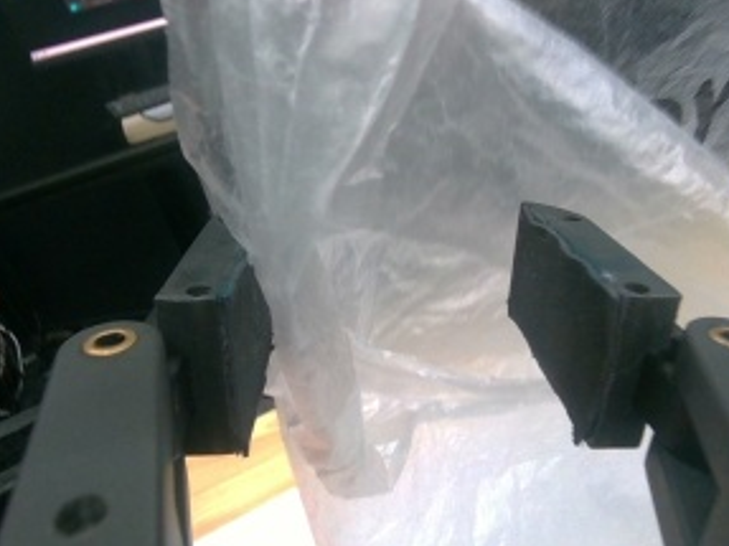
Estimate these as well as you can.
Checking: how far is the spot at pixel (x=219, y=415) from my camera right now?
(a) 40cm (b) 86cm (c) 9cm (d) 18cm
(c)
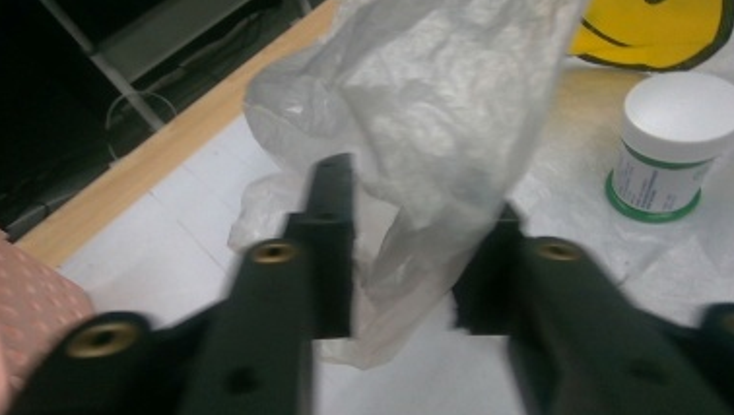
Checking: how far is the spot at pixel (x=94, y=55) from my camera right now?
(a) 129cm (b) 240cm
(a)
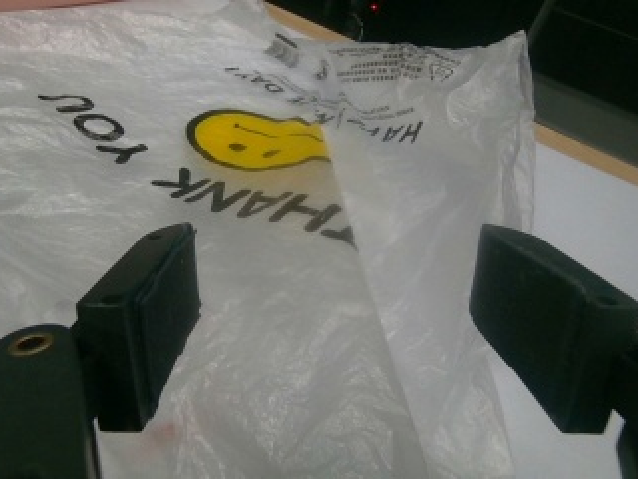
Checking: how far is the spot at pixel (x=220, y=344) from my camera right now?
(a) 9cm (b) 18cm
(b)
